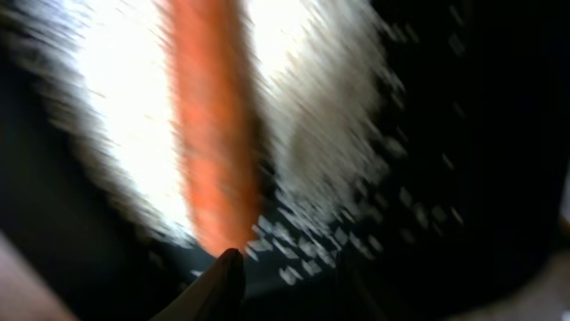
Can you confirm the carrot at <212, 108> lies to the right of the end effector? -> no
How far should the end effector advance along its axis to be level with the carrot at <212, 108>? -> 0.037 m
